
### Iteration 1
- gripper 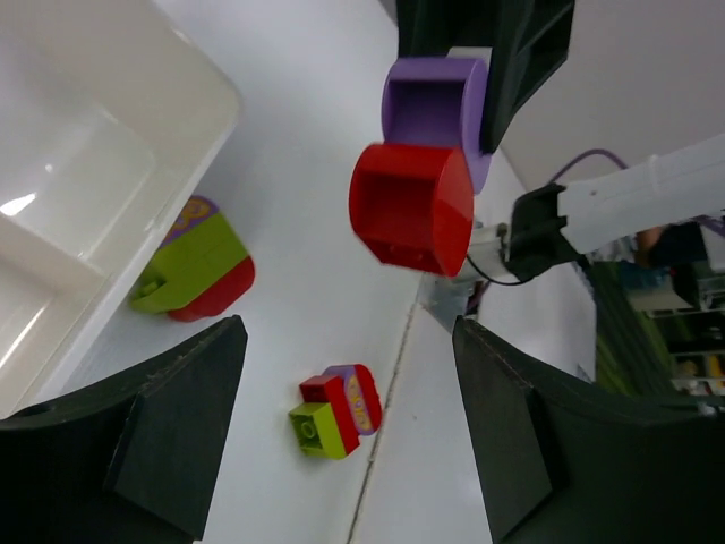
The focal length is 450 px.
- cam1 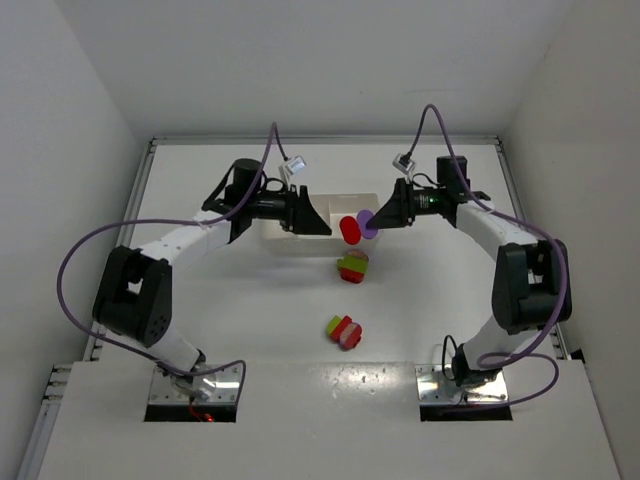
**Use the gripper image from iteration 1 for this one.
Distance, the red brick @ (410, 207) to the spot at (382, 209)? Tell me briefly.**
approx 1 centimetre

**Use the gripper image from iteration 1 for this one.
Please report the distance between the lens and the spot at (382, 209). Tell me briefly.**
It's roughly 15 centimetres from the lens.


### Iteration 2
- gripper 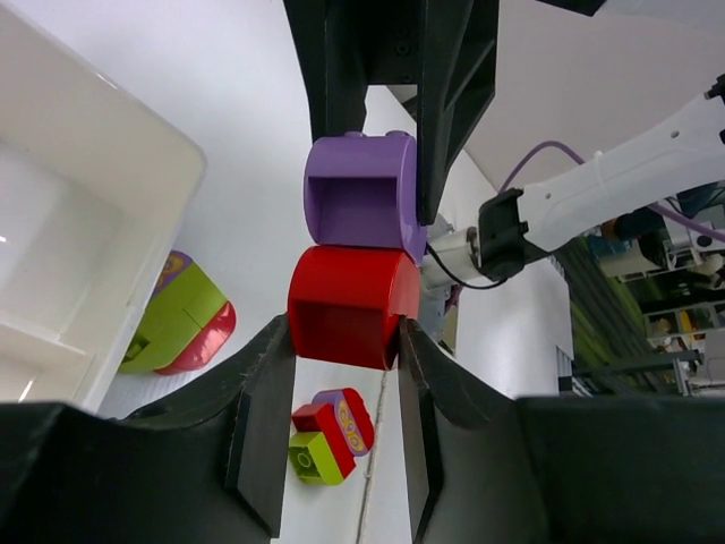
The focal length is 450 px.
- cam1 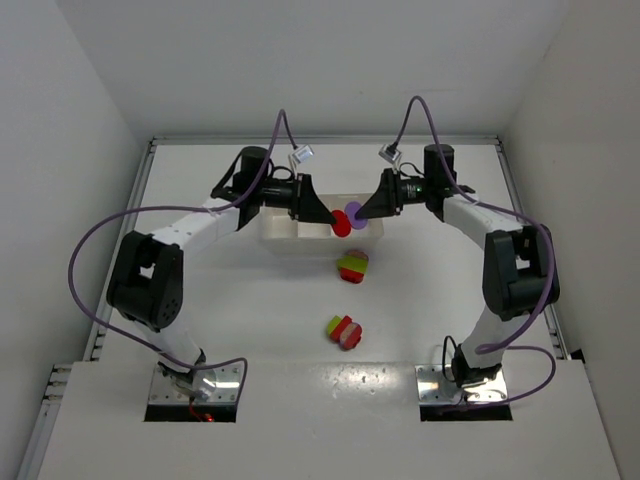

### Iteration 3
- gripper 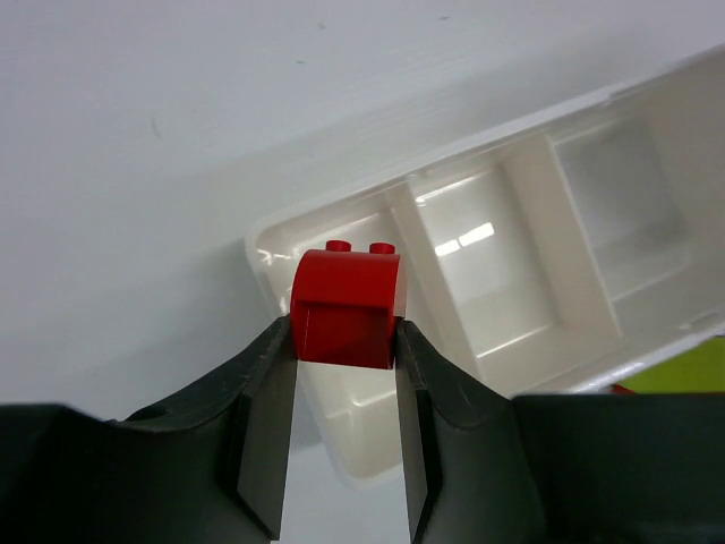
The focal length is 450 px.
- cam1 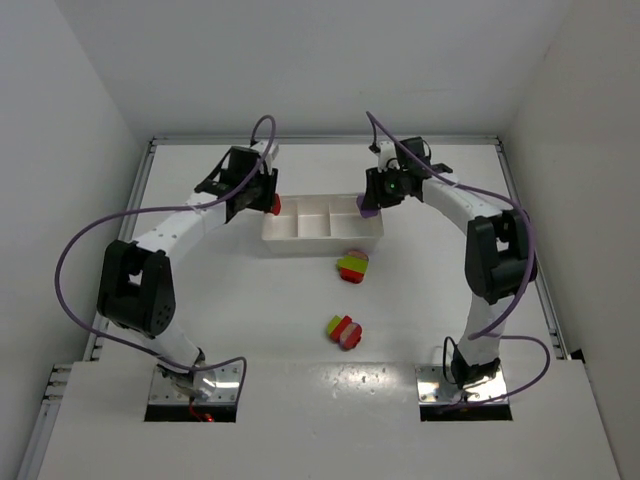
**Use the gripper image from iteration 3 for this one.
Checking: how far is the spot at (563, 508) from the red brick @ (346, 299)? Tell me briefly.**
~10 centimetres

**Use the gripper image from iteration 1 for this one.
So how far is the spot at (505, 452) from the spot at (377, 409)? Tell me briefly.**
~31 centimetres

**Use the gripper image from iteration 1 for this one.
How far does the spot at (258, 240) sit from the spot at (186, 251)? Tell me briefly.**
Around 9 centimetres.

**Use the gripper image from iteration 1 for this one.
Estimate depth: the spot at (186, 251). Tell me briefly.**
Depth: 29 centimetres.

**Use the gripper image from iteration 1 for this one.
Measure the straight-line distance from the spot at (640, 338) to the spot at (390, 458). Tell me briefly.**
They're about 527 centimetres apart.

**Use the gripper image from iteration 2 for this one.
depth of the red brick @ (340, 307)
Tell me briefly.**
It's roughly 13 centimetres from the lens.

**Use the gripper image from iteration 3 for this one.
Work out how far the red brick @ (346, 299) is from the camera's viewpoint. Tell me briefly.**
Maybe 13 centimetres.

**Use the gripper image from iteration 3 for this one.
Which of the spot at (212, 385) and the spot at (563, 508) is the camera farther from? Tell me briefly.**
The spot at (212, 385) sits farther back.

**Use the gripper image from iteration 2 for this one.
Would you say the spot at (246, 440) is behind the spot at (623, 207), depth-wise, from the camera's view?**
No

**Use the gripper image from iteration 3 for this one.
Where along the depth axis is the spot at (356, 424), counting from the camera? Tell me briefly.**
Roughly 27 centimetres.

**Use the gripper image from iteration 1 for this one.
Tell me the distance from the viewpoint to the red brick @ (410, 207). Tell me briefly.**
Around 15 centimetres.

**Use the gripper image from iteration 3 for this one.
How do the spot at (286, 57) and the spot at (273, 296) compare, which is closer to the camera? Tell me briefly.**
The spot at (273, 296) is the nearer one.

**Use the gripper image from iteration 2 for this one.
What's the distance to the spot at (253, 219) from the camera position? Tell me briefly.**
40 centimetres from the camera.

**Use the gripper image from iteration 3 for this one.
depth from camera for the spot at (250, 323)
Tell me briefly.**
The camera is 30 centimetres from the spot at (250, 323).

